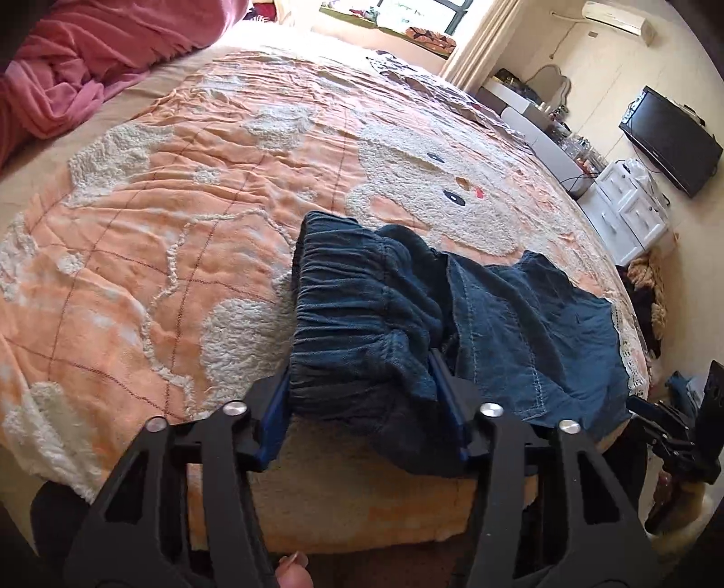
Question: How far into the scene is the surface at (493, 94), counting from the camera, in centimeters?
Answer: 199.6 centimeters

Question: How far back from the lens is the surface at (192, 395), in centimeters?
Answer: 10.4 centimeters

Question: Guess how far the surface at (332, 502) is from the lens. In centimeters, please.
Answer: 10.4 centimeters

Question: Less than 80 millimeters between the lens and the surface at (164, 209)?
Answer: No

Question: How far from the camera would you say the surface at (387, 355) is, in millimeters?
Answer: 101 millimeters

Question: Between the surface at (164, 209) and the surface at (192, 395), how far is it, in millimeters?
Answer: 132 millimeters

